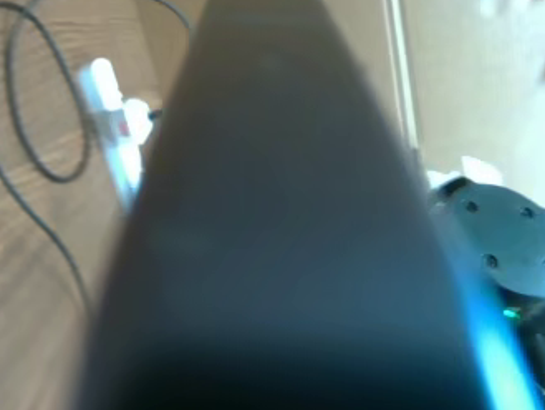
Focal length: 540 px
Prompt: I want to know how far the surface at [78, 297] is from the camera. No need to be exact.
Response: 53 cm

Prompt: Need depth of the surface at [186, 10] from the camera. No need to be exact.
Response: 96 cm

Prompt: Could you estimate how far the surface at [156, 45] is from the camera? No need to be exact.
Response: 98 cm

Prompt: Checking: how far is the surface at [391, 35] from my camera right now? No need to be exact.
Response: 97 cm

